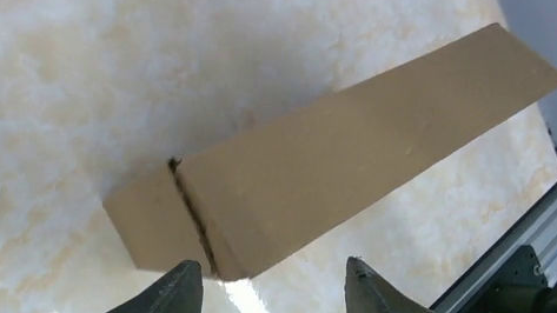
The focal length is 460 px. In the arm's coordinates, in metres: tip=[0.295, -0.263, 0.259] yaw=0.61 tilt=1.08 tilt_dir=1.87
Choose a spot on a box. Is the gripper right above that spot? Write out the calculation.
Box: pixel (234, 207)
Spot straight below the gripper: (125, 270)
Error right in the image ≈ 0.008 m
Error up in the image ≈ 0.026 m
Image right, in the arm's axes = (cos(yaw), sin(yaw)) = (cos(0.61), sin(0.61)) = (0.820, 0.573)
Image up, in the arm's axes = (-sin(yaw), cos(yaw)) = (-0.573, 0.820)
Move = error right × image right + error up × image up = 0.008 × (0.820, 0.573) + 0.026 × (-0.573, 0.820) = (-0.008, 0.026) m
Target = tip + move = (0.295, -0.263) + (-0.008, 0.026) = (0.287, -0.237) m
Distance to move = √((-0.008)² + 0.026²) = 0.027 m
Lined up (within 0.02 m)? 0.027 ≥ 0.02, so no
